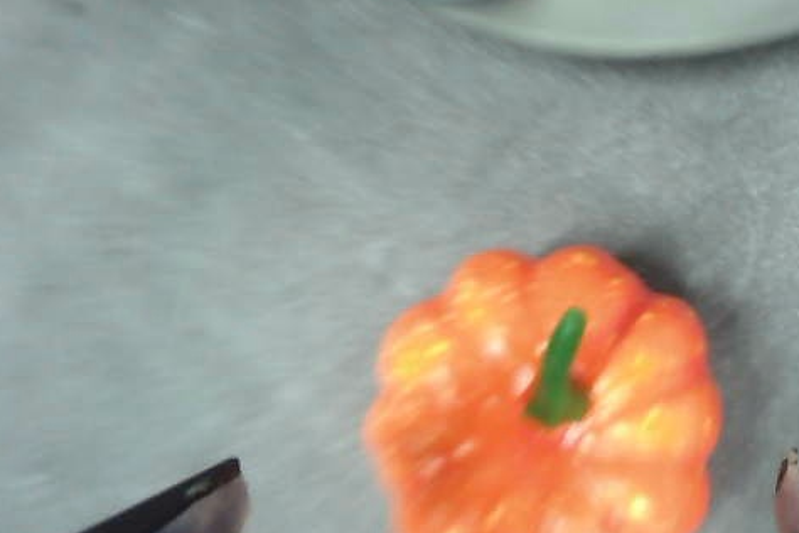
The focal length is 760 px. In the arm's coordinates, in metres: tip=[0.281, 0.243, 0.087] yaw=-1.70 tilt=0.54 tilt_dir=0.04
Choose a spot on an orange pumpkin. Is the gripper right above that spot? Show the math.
Orange pumpkin: pixel (543, 420)
Where the gripper would land: (524, 476)
Gap right in the image ≈ 0.005 m
Gap up in the image ≈ 0.012 m
Image right, in the arm's axes = (cos(yaw), sin(yaw)) = (cos(-1.70), sin(-1.70)) = (-0.129, -0.992)
Image up, in the arm's axes = (-sin(yaw), cos(yaw)) = (0.992, -0.129)
Move = gap right × image right + gap up × image up = 0.005 × (-0.129, -0.992) + 0.012 × (0.992, -0.129) = (0.011, -0.007) m
Target = tip + move = (0.281, 0.243) + (0.011, -0.007) = (0.292, 0.236) m
Distance to move = √(0.011² + (-0.007)²) = 0.013 m
Lined up (within 0.02 m)? 0.013 < 0.02, so yes
